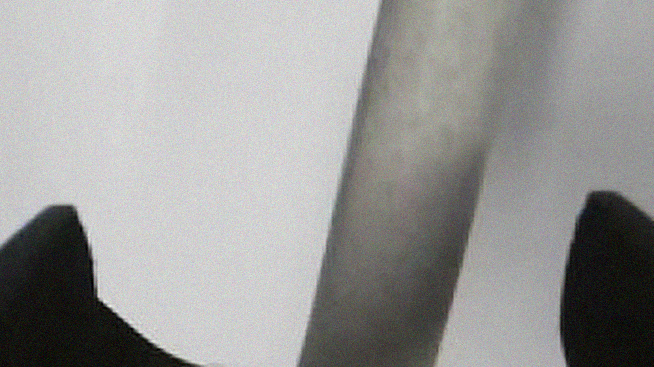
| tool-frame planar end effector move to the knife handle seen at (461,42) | 1.7 centimeters to the right, 2.9 centimeters up |
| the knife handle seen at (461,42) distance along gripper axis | 1.0 centimeters |
